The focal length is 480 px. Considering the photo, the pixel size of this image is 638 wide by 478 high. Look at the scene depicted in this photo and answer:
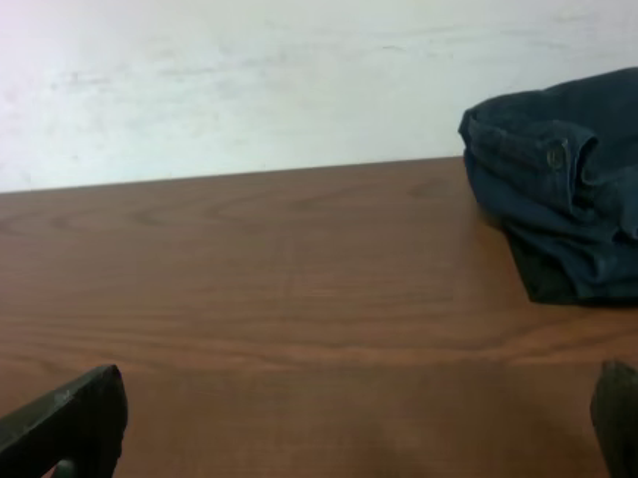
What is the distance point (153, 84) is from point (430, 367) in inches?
19.57

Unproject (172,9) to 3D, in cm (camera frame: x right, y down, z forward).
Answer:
(-16.9, -26.7, 55.9)

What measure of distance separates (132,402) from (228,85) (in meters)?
0.400

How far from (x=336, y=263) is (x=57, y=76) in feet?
1.508

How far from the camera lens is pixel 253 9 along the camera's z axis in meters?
0.544

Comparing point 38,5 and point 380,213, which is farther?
point 38,5

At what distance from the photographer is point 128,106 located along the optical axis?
632 millimetres

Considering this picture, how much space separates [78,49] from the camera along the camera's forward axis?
604mm

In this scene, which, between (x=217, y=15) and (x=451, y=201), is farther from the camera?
(x=217, y=15)

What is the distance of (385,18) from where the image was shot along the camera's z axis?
0.525 metres

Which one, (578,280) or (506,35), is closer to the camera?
(578,280)

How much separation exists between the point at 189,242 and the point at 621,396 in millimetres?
472

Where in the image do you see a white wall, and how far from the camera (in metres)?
(257, 56), 0.571 metres

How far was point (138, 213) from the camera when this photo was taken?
59.6 centimetres

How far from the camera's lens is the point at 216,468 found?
0.278 meters

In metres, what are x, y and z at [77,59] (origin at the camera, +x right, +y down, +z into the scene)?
(-0.301, -0.225, 0.611)

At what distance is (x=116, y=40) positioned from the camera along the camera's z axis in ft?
1.932

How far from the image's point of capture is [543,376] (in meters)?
0.290
